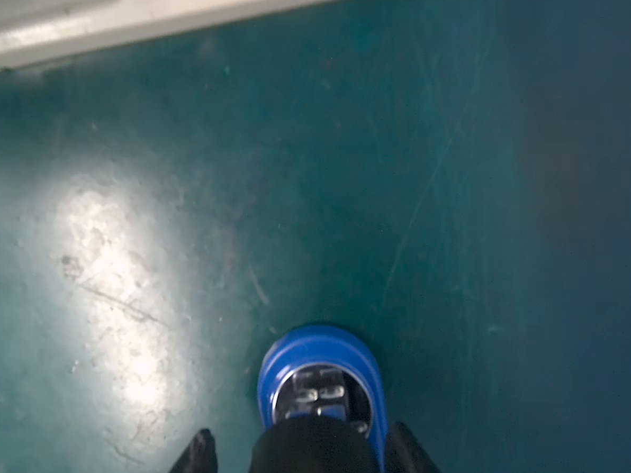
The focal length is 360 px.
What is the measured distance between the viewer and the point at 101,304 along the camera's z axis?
0.107 m

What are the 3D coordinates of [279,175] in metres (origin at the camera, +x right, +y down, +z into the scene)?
(-0.011, -0.017, 0.104)

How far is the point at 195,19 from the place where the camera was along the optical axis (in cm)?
9.5

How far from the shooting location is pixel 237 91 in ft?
0.333

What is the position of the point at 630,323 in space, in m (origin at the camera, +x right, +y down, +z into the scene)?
(0.091, 0.024, 0.109)

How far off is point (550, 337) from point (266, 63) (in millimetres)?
111

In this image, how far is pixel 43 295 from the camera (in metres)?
0.107

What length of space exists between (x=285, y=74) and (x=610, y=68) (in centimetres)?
8.8

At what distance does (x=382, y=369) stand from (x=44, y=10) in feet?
0.425

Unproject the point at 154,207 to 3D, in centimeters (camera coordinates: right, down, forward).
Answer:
(-4.9, -0.8, 10.4)

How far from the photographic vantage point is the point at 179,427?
0.111m

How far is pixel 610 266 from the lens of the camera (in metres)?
0.108

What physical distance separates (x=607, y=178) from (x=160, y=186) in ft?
0.419

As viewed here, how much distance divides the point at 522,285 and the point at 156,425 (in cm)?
12.0

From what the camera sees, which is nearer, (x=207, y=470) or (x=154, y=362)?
(x=207, y=470)

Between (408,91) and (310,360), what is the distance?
7.4 centimetres

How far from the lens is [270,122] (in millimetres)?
102

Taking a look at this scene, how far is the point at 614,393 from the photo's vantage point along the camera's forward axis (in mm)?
111

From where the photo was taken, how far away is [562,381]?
0.364ft

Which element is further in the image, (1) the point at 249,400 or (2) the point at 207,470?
(1) the point at 249,400
